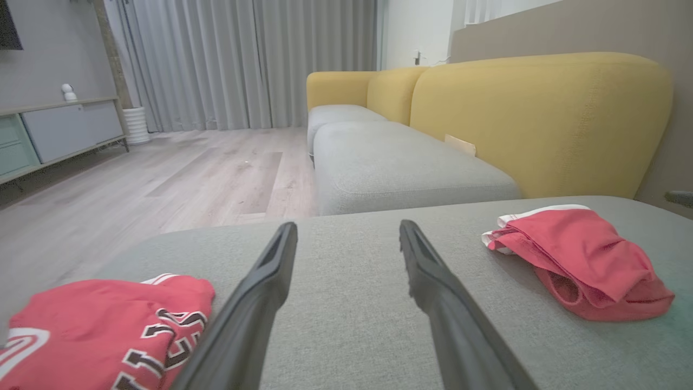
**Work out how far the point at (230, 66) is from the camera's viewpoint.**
3.253 m

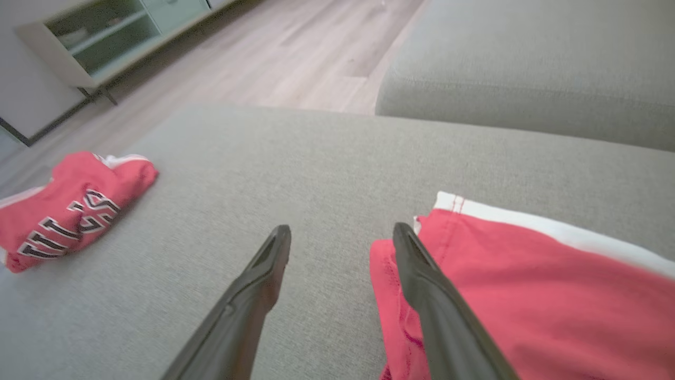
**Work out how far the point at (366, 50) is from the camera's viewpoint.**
1.327 m

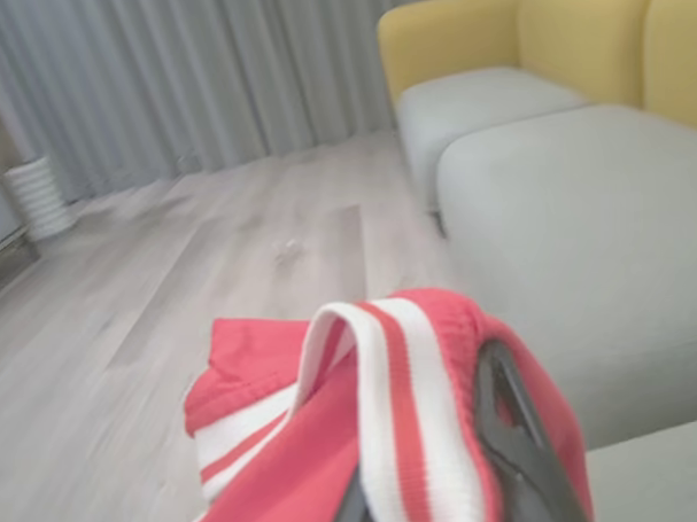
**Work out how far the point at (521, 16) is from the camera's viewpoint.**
2.473 m

